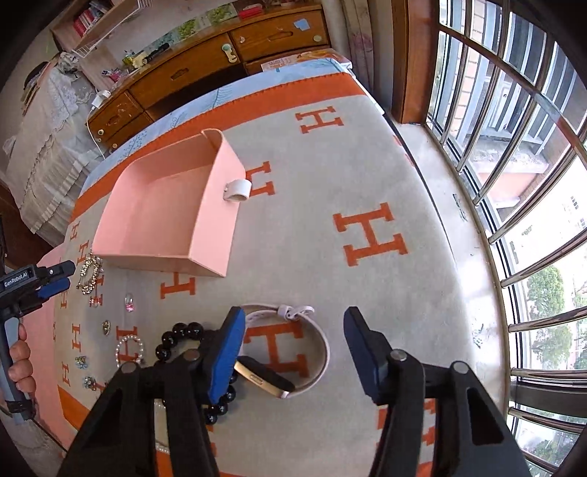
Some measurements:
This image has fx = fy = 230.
**Note to self: check how much farther pixel [448, 127] is from the camera than pixel [255, 306]. Measure in millimetres. Tell me briefly.**
With pixel [255, 306] set to zero depth, pixel [448, 127] sits at 320 millimeters.

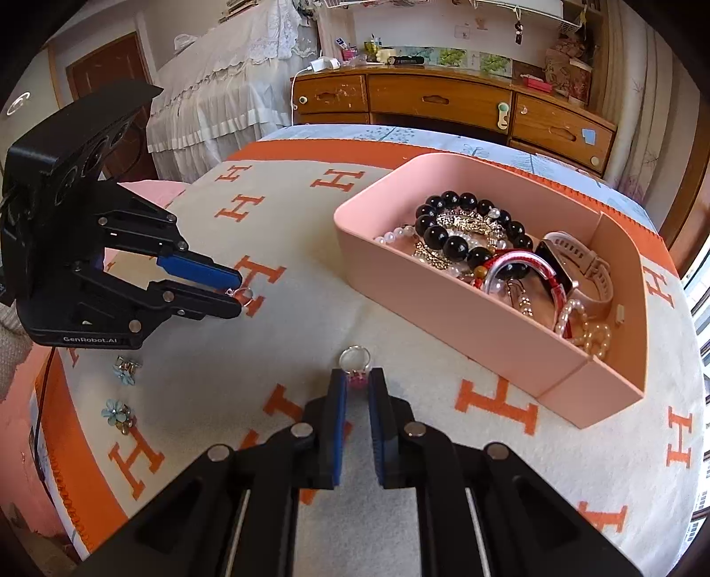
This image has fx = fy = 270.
**Note to self: check how much farther pixel [318, 350] is from the camera than the pink jewelry box at [444, 306]. Measure in millimetres. Tell me briefly.**
With the pink jewelry box at [444, 306] set to zero depth, pixel [318, 350] sits at 27 millimeters.

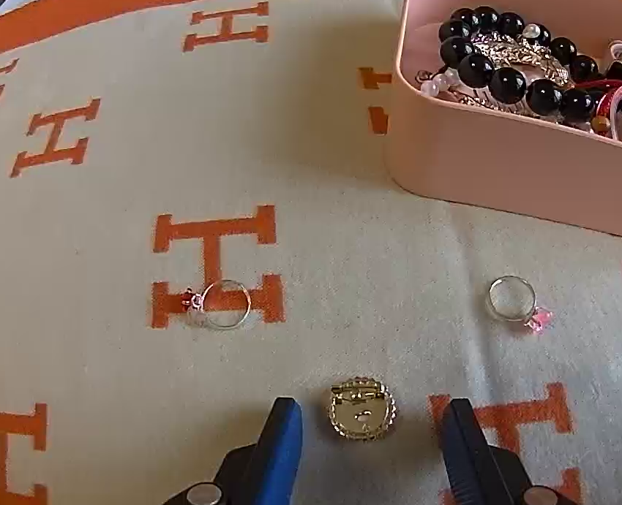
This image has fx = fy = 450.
**Note to self: check how much farther pixel [276, 67] is from the camera than the gold brooch at [363, 411]. Measure in millimetres. Tell me briefly.**
With the gold brooch at [363, 411] set to zero depth, pixel [276, 67] sits at 80 millimeters.

